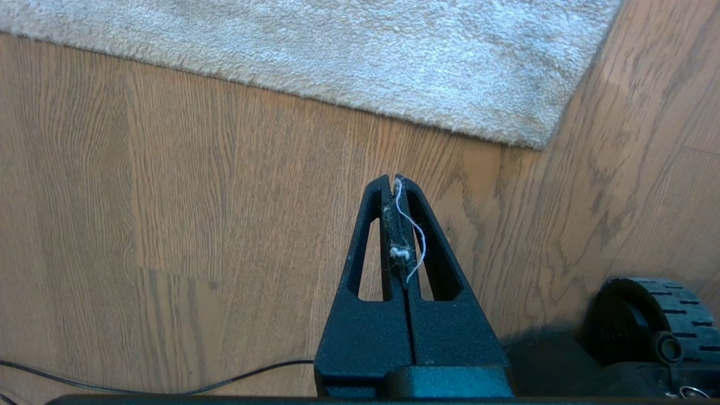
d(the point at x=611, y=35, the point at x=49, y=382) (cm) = 97.0
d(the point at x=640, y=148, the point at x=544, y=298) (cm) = 22.8
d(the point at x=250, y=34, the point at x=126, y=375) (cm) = 59.3
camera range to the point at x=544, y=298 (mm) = 513
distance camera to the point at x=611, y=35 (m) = 0.378
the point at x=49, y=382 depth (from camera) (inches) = 24.8
